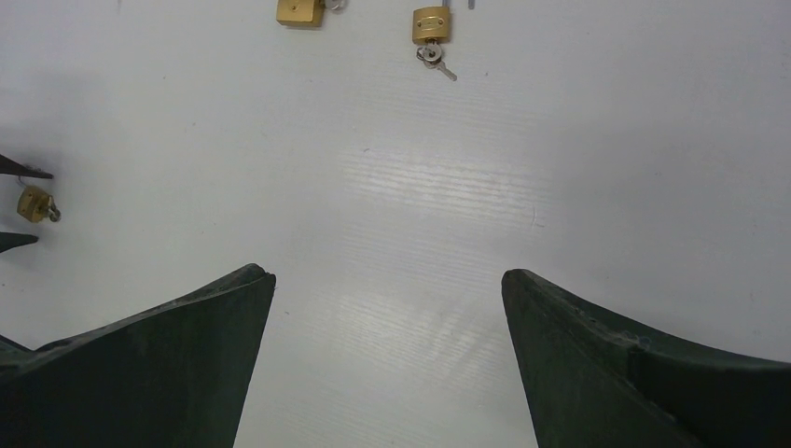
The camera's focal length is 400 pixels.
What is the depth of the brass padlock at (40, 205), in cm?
47.5
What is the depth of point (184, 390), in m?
0.087
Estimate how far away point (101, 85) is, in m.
0.462
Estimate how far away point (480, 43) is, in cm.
32.2
